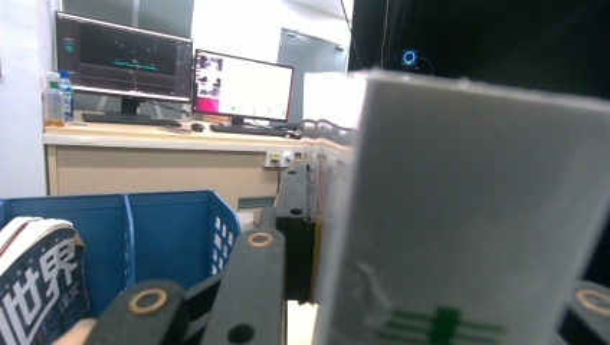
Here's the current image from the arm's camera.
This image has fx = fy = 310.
Which one is more distant from the lens: point (146, 111) or point (5, 232)? Farther: point (146, 111)
Is point (253, 42) at a shallower depth than point (371, 28)? Nope
At what distance from the camera does point (268, 118) appear? Round it. 7 feet from the camera.
In this photo, does point (81, 29) lie less than 9.7 feet from the point the shot was taken from? Yep
Straight-line distance, point (5, 232) to point (268, 118)? Round it. Around 6 feet, point to point.
